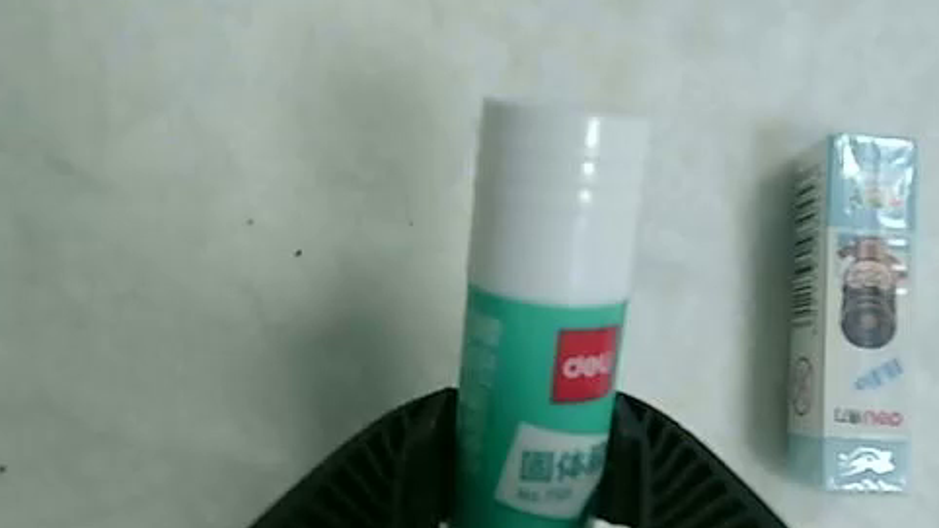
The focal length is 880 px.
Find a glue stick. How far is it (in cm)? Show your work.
Pixel: (558, 188)
Endpoints: (458, 417), (607, 434)
Size in pixels = √((607 - 458)² + (434 - 417)²) = 150 px
Actual size ≈ 2.0 cm
Distance = focal length × actual size / size in pixels = 880 × 2.0 / 150 = 11.7 cm
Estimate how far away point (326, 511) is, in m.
0.104
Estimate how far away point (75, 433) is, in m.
0.141
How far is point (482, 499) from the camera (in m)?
0.117
